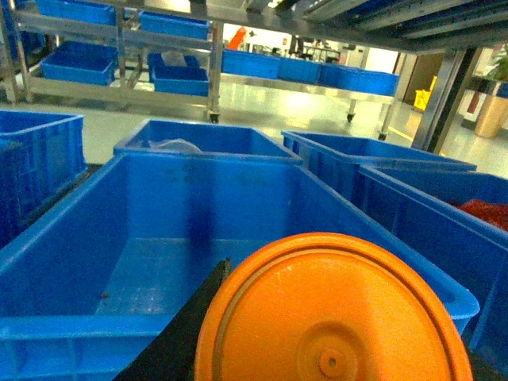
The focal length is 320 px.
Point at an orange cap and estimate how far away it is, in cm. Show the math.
Pixel: (323, 305)
Edges: (210, 307), (443, 307)
Size in pixels = 443 − 210 = 233 px
Actual size ≈ 4.6 cm
Distance from the camera = focal length × actual size / size in pixels = 320 × 4.6 / 233 = 6.3 cm
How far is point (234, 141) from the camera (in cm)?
103.4
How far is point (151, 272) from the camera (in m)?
0.484
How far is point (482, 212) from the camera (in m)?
0.631
